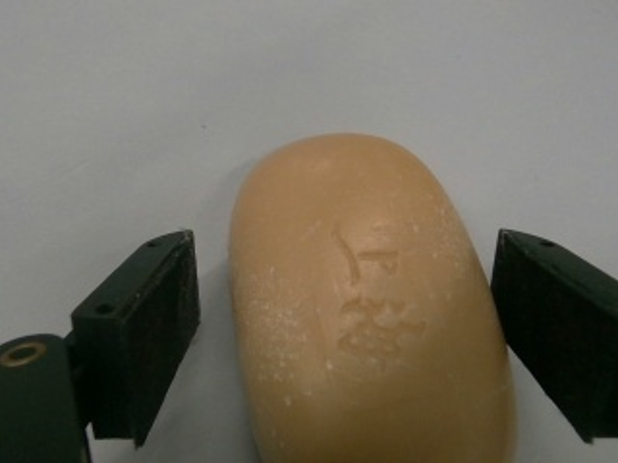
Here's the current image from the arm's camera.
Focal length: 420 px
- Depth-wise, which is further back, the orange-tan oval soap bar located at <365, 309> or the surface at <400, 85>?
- Farther: the surface at <400, 85>
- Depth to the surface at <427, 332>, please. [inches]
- Close to 3.2in.
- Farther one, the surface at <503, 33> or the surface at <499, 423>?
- The surface at <503, 33>, I'd say.
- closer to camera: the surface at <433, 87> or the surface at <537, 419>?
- That's the surface at <537, 419>.
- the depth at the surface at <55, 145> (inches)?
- It's 4.9in away.
